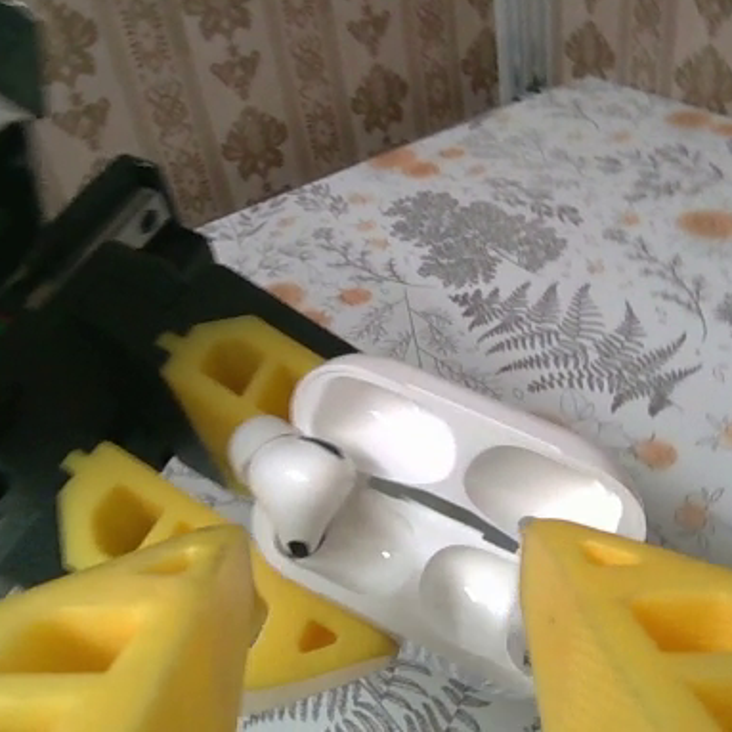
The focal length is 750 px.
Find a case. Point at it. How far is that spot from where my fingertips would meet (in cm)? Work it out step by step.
Where the fingertips would meet: pixel (387, 557), depth ≈ 9.3 cm
Case: pixel (526, 474), depth ≈ 11.8 cm
Forward = object depth - fingertip depth = 11.8 - 9.3 = 2.5 cm
Right of the fingertips ≈ 2.2 cm
Down from the fingertips ≈ -0.4 cm
Straight-line distance = sqrt(forward^2 + right^2 + down^2) = sqrt(2.5^2 + 2.2^2 + (-0.4)^2) = 3.4 cm
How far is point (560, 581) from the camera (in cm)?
7.5
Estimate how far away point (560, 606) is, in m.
0.076
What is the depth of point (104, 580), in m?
0.075
